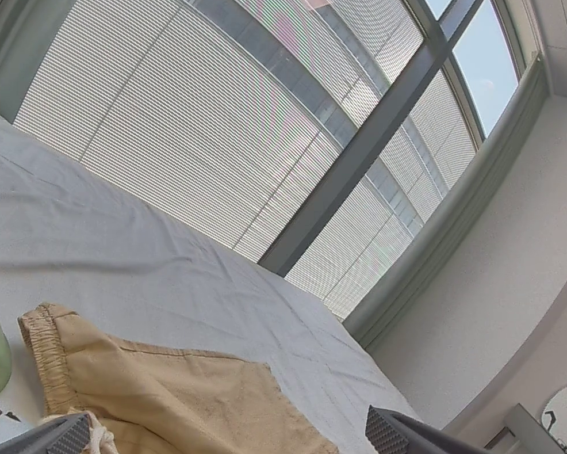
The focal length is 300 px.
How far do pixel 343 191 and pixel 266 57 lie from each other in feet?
2.37

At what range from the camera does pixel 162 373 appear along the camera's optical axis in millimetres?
340

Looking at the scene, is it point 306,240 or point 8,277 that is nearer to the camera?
point 8,277

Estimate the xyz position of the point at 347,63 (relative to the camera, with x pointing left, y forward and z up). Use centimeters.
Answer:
(-33.6, 141.2, 80.6)

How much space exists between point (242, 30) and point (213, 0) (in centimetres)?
16.8

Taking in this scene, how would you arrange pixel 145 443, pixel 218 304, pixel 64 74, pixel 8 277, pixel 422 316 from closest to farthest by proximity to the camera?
pixel 145 443, pixel 8 277, pixel 218 304, pixel 64 74, pixel 422 316

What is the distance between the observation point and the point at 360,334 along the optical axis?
191.6 centimetres

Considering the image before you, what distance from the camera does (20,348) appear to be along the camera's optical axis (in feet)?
0.69

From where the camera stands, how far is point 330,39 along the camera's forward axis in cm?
132.2

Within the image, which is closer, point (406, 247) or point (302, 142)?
point (302, 142)

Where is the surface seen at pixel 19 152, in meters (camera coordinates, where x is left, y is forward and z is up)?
(0.668, 0.580, 0.222)

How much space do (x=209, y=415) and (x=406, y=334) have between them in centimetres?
199.1

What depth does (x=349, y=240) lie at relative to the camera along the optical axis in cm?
173.9

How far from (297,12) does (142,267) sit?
49.63 inches

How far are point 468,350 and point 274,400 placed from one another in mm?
1800

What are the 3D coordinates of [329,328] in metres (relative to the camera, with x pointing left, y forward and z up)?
(-0.212, 1.265, -0.434)

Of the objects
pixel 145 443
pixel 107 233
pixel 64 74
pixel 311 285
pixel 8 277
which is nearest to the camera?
pixel 145 443

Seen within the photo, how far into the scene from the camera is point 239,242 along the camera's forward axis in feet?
4.85

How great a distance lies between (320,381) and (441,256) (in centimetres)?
166.2

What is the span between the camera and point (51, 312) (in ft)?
0.78

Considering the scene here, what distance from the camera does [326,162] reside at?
5.153 ft

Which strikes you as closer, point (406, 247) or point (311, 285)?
point (311, 285)

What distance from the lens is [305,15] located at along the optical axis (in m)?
1.22
